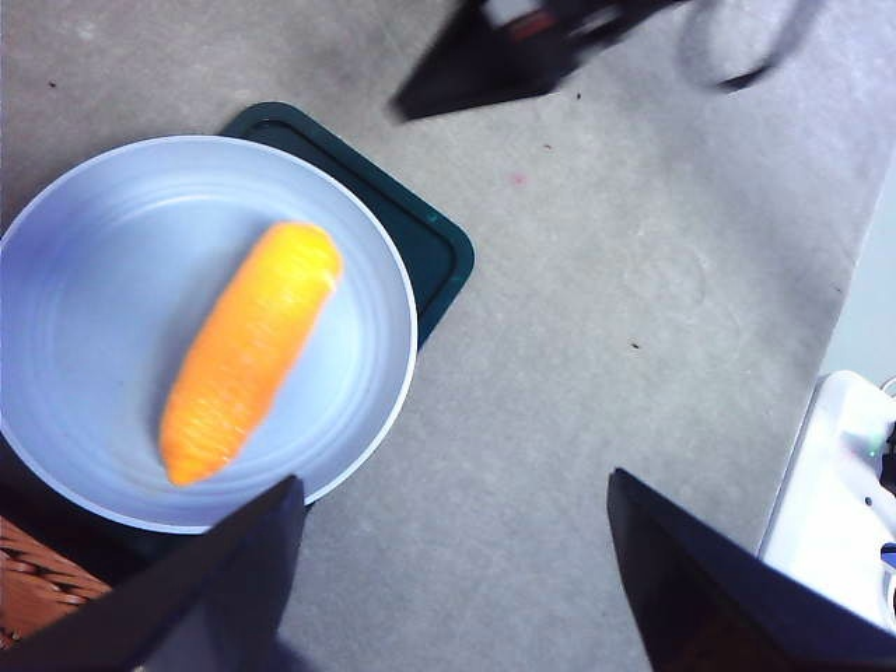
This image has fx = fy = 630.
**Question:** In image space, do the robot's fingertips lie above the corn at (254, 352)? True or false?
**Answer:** false

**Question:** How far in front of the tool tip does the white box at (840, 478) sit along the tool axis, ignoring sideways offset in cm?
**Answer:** 26.4 cm

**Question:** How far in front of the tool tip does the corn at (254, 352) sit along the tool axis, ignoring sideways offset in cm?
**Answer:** 17.9 cm

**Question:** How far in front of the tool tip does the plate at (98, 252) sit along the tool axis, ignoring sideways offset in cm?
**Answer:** 21.9 cm

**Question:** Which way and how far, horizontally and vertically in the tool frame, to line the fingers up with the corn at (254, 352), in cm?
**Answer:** left 9.9 cm, down 4.3 cm

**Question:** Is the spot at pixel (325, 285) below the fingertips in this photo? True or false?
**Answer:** false

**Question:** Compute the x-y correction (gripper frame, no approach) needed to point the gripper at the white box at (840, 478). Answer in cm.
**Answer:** right 25.5 cm, down 16.8 cm

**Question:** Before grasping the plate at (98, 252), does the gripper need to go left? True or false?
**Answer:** true

